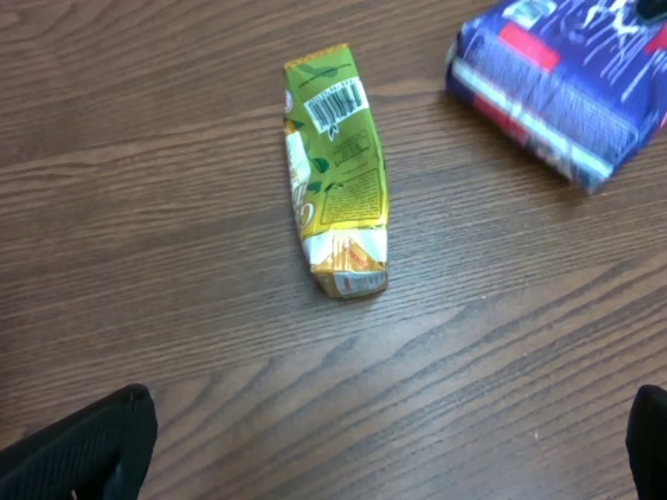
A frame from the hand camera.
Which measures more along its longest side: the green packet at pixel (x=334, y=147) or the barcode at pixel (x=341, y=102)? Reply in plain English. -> Going with the green packet.
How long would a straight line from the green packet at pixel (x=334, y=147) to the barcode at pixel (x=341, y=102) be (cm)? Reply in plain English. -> About 2.5 cm, straight-line.
